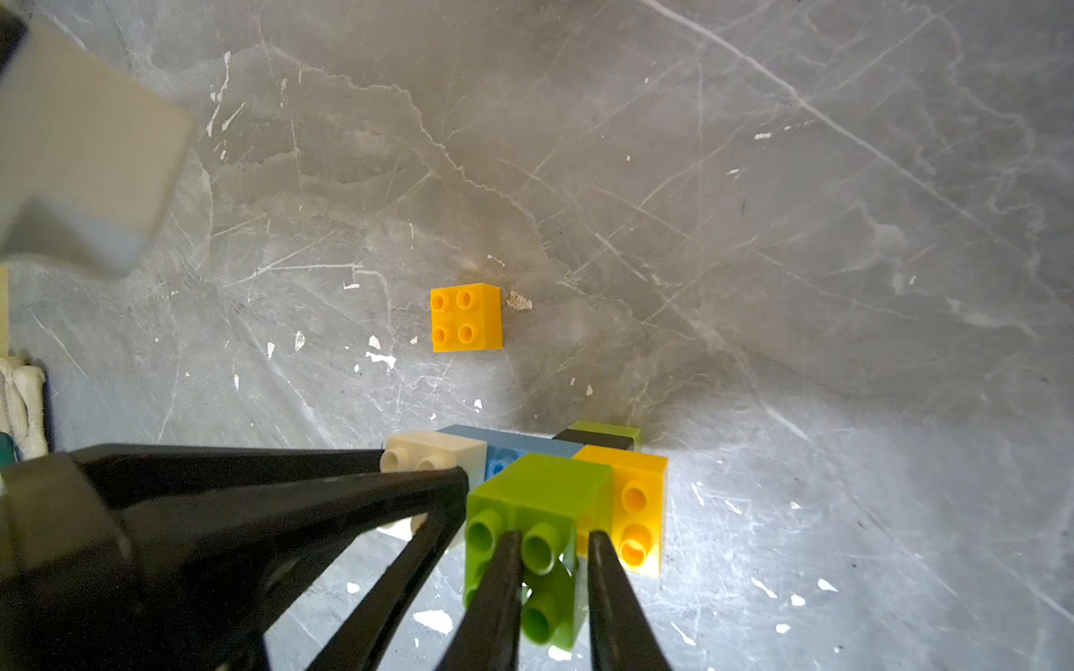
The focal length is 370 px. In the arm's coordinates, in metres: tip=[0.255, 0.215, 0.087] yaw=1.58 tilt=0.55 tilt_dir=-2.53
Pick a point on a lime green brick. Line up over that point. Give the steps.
Lime green brick: pixel (613, 429)
Going straight down, the gripper lands at: (553, 550)
Error right in the picture ~ 0.002 m
Error up in the picture ~ 0.011 m
Picture right, in the arm's axes = (cos(yaw), sin(yaw)) = (cos(1.58), sin(1.58)) = (-0.009, 1.000)
Picture up, in the arm's axes = (-sin(yaw), cos(yaw)) = (-1.000, -0.009)
Move = error right * picture right + error up * picture up = 0.002 * (-0.009, 1.000) + 0.011 * (-1.000, -0.009) = (-0.011, 0.002) m
Target = tip + move = (0.255, 0.215) + (-0.011, 0.002) = (0.244, 0.217) m
Distance to move = sqrt((-0.011)**2 + 0.002**2) = 0.011 m
Lined up before moving (within 0.02 m)? 0.011 < 0.02, so yes
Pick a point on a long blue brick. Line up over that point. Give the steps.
Long blue brick: pixel (509, 445)
Going straight down, the gripper lands at: (553, 550)
Error right in the picture ~ -0.028 m
Error up in the picture ~ 0.013 m
Picture right, in the arm's axes = (cos(yaw), sin(yaw)) = (cos(1.58), sin(1.58)) = (-0.009, 1.000)
Picture up, in the arm's axes = (-sin(yaw), cos(yaw)) = (-1.000, -0.009)
Move = error right * picture right + error up * picture up = -0.028 * (-0.009, 1.000) + 0.013 * (-1.000, -0.009) = (-0.013, -0.028) m
Target = tip + move = (0.255, 0.215) + (-0.013, -0.028) = (0.242, 0.187) m
Distance to move = sqrt((-0.013)**2 + (-0.028)**2) = 0.031 m
Lined up before moving (within 0.02 m)? 0.031 >= 0.02, so no
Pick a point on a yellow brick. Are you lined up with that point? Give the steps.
Yellow brick: pixel (467, 327)
Going straight down, the gripper lands at: (553, 550)
Error right in the picture ~ -0.066 m
Error up in the picture ~ 0.053 m
Picture right, in the arm's axes = (cos(yaw), sin(yaw)) = (cos(1.58), sin(1.58)) = (-0.009, 1.000)
Picture up, in the arm's axes = (-sin(yaw), cos(yaw)) = (-1.000, -0.009)
Move = error right * picture right + error up * picture up = -0.066 * (-0.009, 1.000) + 0.053 * (-1.000, -0.009) = (-0.052, -0.066) m
Target = tip + move = (0.255, 0.215) + (-0.052, -0.066) = (0.203, 0.149) m
Distance to move = sqrt((-0.052)**2 + (-0.066)**2) = 0.084 m
Lined up (within 0.02 m)? 0.084 >= 0.02, so no
